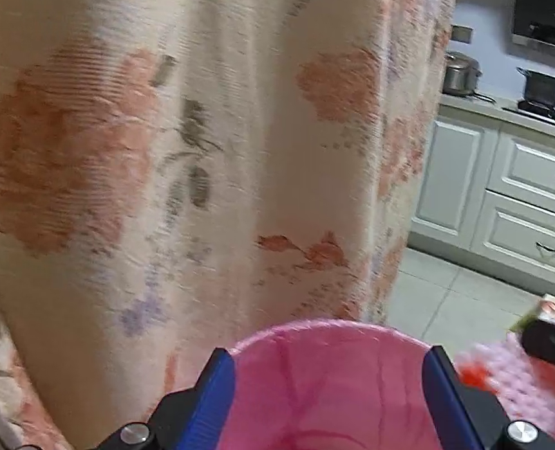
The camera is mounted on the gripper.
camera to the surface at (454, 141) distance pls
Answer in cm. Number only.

163.4

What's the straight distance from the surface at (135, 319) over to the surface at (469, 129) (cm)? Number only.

172.3

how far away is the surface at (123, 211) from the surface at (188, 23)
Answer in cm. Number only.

11.8

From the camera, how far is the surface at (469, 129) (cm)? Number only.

157.4

